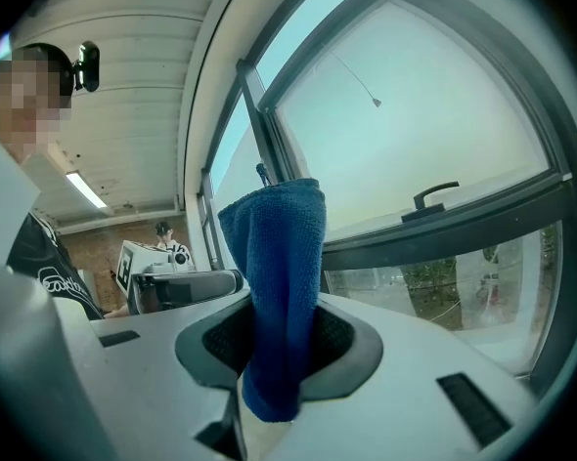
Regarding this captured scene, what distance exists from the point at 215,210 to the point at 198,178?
2.710ft

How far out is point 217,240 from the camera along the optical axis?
2.026 m

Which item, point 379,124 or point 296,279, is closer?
point 296,279

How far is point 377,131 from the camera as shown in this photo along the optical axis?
14.24 inches

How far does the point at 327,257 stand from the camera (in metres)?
0.566

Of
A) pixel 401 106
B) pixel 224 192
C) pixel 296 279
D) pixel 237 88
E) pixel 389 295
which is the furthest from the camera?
pixel 224 192

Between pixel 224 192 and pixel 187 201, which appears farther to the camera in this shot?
pixel 187 201

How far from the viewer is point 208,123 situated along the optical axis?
1.248m

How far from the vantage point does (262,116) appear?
0.648 meters

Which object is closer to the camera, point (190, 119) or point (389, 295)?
point (389, 295)

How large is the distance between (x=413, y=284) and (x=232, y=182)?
1.443 m

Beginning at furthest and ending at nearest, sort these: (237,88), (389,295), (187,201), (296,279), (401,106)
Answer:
(187,201), (237,88), (389,295), (401,106), (296,279)

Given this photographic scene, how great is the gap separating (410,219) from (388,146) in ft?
0.733

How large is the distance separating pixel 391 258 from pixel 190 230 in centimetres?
314.0

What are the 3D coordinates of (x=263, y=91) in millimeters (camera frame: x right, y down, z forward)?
(-145, -846, 674)

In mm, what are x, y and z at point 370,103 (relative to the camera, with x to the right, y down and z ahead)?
(268, -403, 344)

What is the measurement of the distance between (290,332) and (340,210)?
0.521 m

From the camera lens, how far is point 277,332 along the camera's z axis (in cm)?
7.8

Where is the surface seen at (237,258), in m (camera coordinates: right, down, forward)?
(-0.034, 0.019, 0.096)

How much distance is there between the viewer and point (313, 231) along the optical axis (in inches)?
2.98

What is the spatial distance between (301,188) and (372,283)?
631mm

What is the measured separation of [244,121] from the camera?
0.956 m

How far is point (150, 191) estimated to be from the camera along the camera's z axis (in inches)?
91.10
